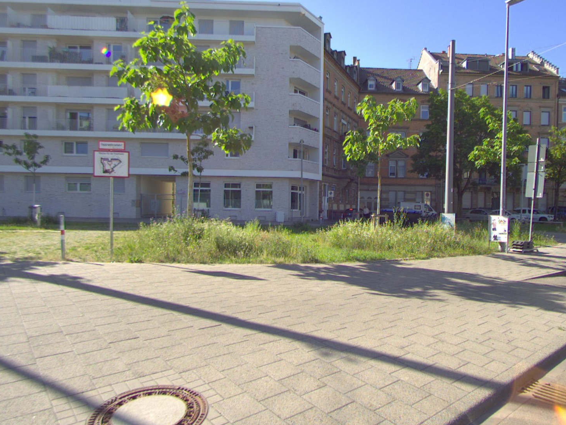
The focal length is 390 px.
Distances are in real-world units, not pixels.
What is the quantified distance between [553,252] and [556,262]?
302cm

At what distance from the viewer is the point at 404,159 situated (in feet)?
161

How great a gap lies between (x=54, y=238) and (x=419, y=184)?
4365 cm

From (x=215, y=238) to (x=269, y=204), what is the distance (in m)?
25.0

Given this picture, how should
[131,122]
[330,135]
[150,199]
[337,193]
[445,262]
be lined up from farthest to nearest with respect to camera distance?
[337,193] > [330,135] > [150,199] > [131,122] > [445,262]

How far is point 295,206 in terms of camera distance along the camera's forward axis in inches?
1553

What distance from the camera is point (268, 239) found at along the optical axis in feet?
33.3

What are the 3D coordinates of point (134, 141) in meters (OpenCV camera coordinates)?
(-12.85, -5.97, 34.54)

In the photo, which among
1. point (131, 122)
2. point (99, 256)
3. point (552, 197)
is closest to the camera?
point (99, 256)

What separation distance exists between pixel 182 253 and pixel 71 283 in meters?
2.99

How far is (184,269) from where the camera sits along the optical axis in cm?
774

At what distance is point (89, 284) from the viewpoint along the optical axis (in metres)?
6.29

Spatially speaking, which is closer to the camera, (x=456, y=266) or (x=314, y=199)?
(x=456, y=266)

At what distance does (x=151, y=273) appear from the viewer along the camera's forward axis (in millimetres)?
7267

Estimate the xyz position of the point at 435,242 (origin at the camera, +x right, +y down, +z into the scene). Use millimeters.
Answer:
(4886, 917, 12092)

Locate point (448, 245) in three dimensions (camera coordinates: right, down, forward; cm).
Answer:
(542, 105, 1241)

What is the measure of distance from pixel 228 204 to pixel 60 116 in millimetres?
16407

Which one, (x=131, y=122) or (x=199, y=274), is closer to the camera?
(x=199, y=274)

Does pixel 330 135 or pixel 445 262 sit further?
pixel 330 135

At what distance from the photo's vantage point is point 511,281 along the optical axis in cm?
770

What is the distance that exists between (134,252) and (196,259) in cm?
135

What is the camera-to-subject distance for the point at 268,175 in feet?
113

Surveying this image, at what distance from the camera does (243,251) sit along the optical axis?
9.84 meters
